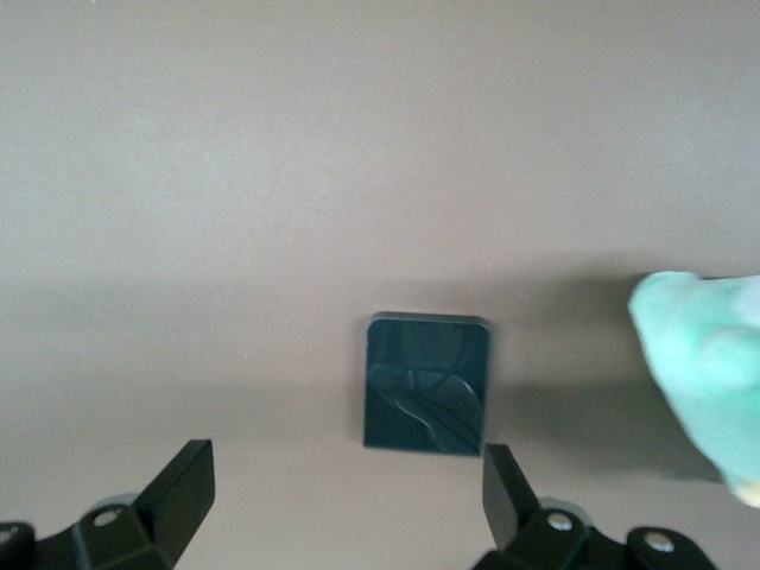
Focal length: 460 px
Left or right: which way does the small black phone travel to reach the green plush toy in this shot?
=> right
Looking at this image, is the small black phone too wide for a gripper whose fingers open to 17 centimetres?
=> no
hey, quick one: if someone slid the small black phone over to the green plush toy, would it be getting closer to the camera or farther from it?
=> closer
